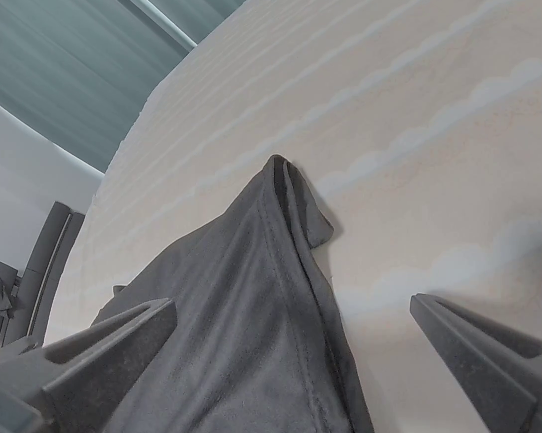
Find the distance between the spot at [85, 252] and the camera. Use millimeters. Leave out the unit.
576
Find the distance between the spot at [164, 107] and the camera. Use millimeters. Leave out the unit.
703
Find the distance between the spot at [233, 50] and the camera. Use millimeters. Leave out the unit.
491
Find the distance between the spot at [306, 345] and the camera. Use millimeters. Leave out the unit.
114
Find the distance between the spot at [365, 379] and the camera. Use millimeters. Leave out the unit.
101
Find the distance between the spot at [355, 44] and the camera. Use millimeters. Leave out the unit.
206
